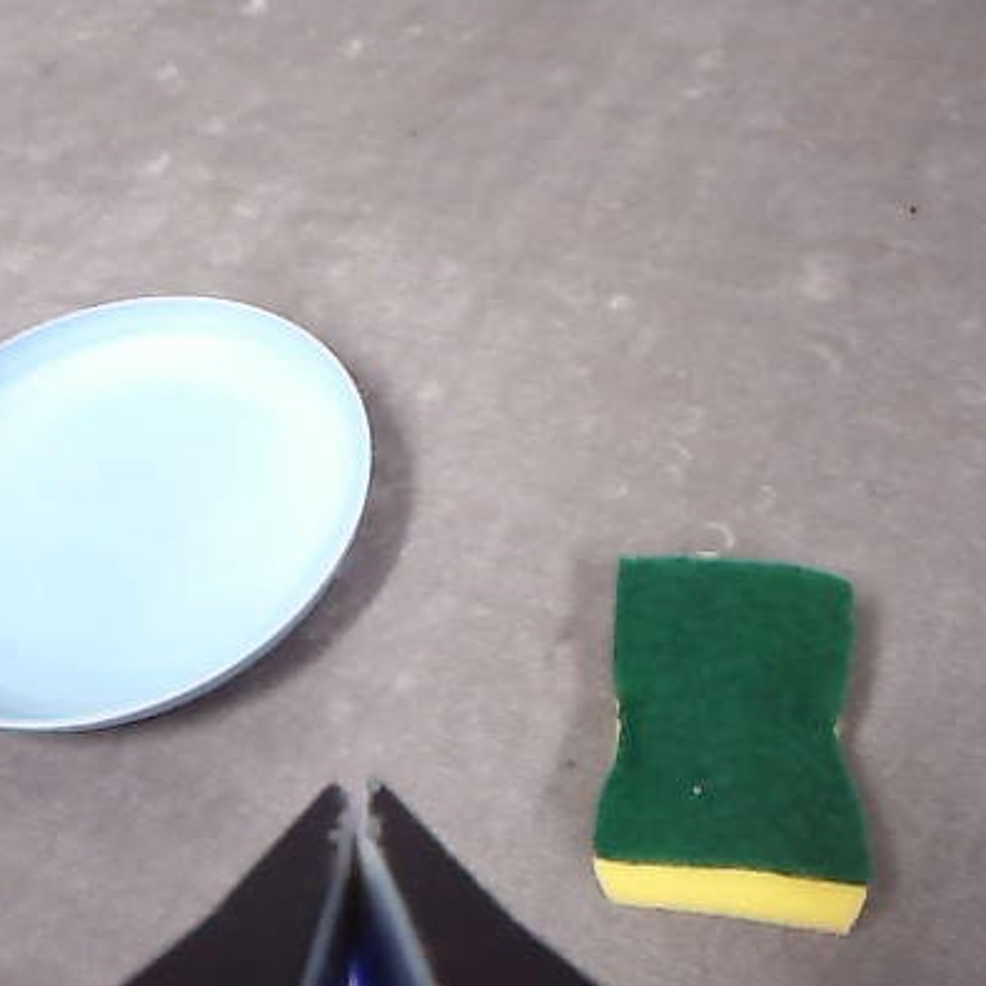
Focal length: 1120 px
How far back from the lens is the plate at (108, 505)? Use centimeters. 43.5 centimeters
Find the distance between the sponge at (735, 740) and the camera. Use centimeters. 31.0 centimeters
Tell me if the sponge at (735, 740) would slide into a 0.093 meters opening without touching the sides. Yes
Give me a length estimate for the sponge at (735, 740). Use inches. 4.0 inches
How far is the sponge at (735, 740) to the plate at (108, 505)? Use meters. 0.247 meters
